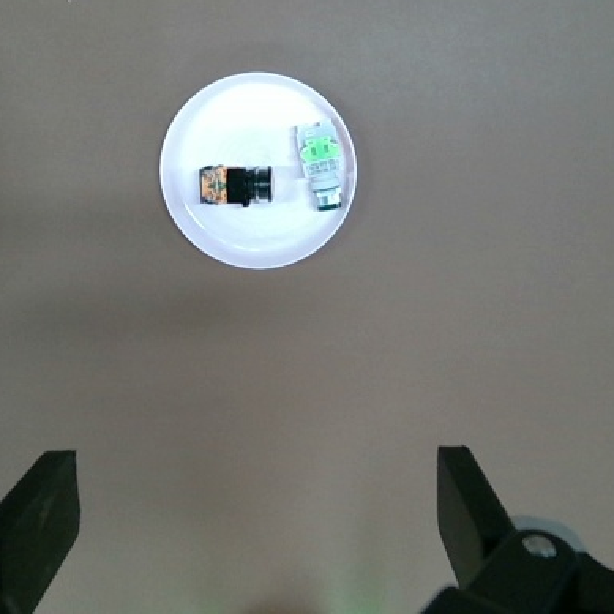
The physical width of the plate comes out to 0.18 m.
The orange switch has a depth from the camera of 0.56 m.
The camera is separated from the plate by 0.60 m.
